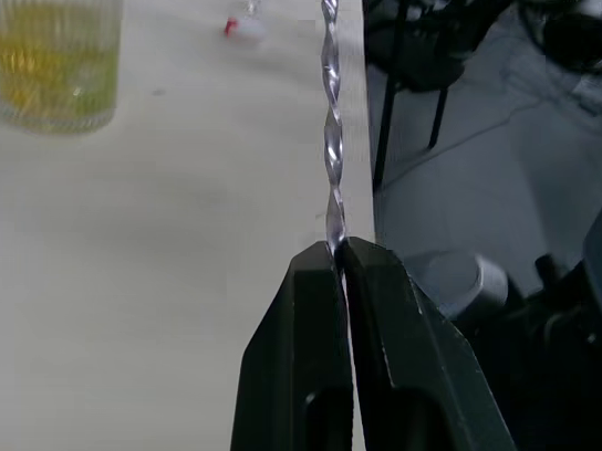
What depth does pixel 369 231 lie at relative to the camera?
27.2 cm

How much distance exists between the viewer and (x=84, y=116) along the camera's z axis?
248 millimetres

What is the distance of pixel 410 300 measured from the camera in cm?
7.1

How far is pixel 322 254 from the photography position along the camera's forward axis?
0.083 metres

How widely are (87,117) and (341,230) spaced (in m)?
0.205

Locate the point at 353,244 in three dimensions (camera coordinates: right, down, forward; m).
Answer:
(0.011, 0.004, 0.091)

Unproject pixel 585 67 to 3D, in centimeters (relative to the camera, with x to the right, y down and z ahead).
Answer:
(21.9, -12.1, 33.0)

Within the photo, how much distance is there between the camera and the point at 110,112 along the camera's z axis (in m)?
0.261

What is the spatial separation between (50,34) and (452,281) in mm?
398

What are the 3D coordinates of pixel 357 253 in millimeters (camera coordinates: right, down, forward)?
(11, 5, 85)

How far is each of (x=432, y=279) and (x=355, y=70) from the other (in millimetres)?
233

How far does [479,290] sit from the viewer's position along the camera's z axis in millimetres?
424

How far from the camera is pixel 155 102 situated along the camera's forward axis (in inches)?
11.73

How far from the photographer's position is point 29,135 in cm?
24.2

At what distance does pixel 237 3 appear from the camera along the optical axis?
1.482 ft
